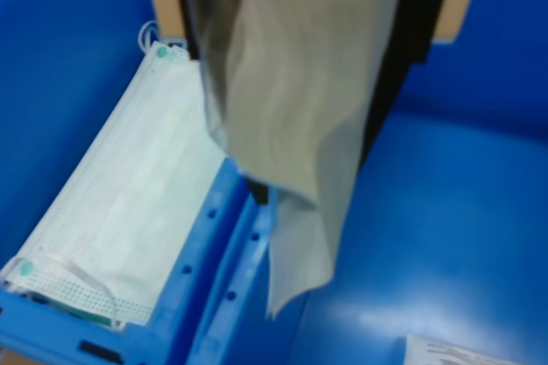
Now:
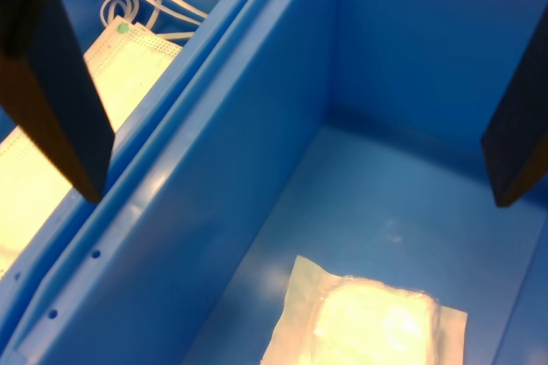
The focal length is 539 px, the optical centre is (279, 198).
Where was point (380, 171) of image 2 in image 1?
[434, 147]
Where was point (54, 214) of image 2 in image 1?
[204, 210]
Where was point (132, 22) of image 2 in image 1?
[169, 45]
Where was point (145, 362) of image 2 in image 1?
[274, 350]
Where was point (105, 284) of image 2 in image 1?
[264, 266]
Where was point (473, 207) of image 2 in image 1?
[529, 165]
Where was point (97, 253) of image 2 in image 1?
[255, 238]
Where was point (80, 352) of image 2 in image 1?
[248, 334]
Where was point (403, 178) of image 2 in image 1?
[458, 150]
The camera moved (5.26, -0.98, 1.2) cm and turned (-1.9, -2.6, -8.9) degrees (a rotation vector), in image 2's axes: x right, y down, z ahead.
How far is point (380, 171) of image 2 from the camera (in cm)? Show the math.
In image 1: (434, 147)
Lens distortion: small
With the camera's turn undone = (434, 147) rotated by (1.9, 2.6, 8.9) degrees = (469, 155)
Disparity in x = 469 − 380 = 89 px
Pixels from centre = 469 − 279 = 190 px
Depth = (focal length × move right − pixels from centre × move ahead) / disparity = (539 × 5.26 − 190 × 1.2) / 89 = (2835.14 − 228) / 89 = 2607.14 / 89 = 29.3 cm
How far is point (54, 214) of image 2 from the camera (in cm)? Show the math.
In image 1: (204, 210)
Lens distortion: small
With the camera's turn undone = (204, 210) rotated by (1.9, 2.6, 8.9) degrees = (229, 182)
Disparity in x = 229 − 54 = 175 px
Pixels from centre = 229 − 279 = -50 px
Depth = (focal length × move right − pixels from centre × move ahead) / disparity = (539 × 5.26 − (-50) × 1.2) / 175 = (2835.14 − (-60)) / 175 = 2895.14 / 175 = 16.5 cm
